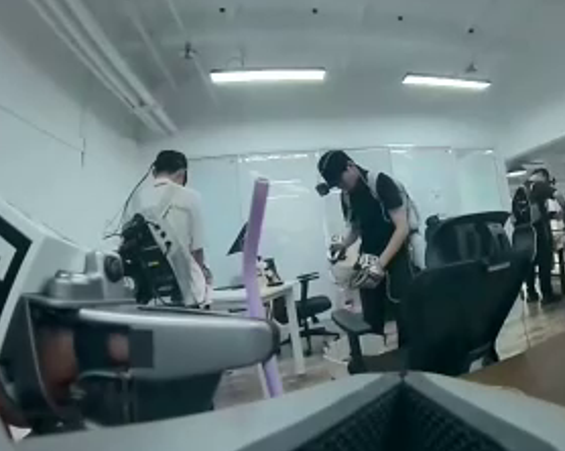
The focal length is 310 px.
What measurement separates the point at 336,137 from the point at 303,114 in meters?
0.581

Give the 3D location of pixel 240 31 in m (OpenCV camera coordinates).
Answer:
(-0.664, -2.385, 3.709)

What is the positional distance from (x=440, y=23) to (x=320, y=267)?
12.135ft

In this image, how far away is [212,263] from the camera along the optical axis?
436.5 cm

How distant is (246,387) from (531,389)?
2.341 meters

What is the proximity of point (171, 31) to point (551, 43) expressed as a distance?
16.329 feet

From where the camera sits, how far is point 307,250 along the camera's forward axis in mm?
4296

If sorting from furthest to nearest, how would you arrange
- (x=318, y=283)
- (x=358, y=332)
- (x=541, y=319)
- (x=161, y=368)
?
1. (x=318, y=283)
2. (x=541, y=319)
3. (x=358, y=332)
4. (x=161, y=368)

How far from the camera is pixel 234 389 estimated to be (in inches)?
93.13

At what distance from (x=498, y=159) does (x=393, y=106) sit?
6.570ft

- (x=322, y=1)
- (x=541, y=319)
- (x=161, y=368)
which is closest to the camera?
(x=161, y=368)

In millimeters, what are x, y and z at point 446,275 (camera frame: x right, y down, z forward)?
(414, 134, 712)

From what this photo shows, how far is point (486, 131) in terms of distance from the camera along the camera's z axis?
13.683ft

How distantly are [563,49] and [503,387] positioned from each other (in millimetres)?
4638

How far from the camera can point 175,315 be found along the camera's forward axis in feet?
0.576

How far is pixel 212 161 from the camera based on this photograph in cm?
452.4

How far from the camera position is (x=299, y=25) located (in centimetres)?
358.7

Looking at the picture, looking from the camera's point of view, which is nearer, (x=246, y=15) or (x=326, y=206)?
(x=246, y=15)

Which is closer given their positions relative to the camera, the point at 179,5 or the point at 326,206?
the point at 179,5

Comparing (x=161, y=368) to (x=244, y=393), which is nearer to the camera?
(x=161, y=368)

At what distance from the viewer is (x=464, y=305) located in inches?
29.78

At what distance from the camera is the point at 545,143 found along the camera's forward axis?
10.480 ft

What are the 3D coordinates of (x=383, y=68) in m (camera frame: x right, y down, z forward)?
(1.391, -2.465, 4.300)
